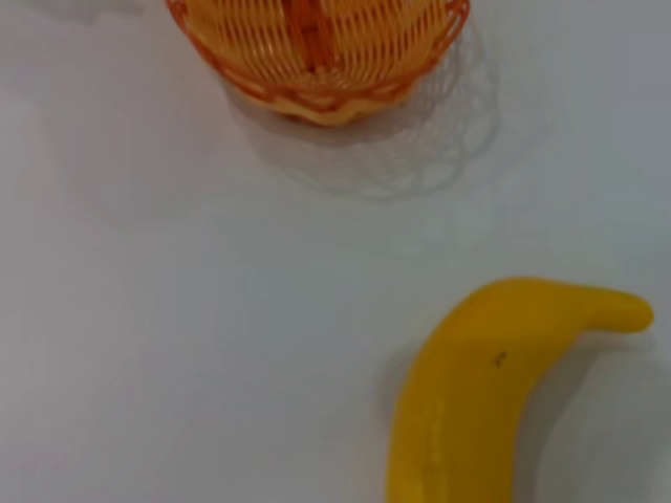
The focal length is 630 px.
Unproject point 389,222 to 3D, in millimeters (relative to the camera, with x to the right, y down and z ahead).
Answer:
(19, -12, 251)

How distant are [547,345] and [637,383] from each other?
4.8cm

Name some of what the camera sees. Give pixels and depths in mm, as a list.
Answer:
- basket (315, 41): 293 mm
- banana (478, 402): 187 mm

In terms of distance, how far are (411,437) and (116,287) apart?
0.396 feet

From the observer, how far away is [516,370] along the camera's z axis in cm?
19.6

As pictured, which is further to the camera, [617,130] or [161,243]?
[617,130]

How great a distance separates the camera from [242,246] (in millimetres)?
243

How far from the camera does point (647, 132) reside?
0.913ft

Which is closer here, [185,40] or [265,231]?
[265,231]

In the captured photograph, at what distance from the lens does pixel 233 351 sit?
0.22 m

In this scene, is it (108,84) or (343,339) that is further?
(108,84)

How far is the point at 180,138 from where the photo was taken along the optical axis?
267mm

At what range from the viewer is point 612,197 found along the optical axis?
0.26m

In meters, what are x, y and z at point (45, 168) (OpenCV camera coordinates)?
(-0.119, -0.034, 0.257)

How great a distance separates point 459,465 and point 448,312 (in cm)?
6.7

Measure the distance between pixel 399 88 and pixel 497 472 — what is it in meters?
0.14

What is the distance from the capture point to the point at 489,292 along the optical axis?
211 mm

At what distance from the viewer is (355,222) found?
25.0cm
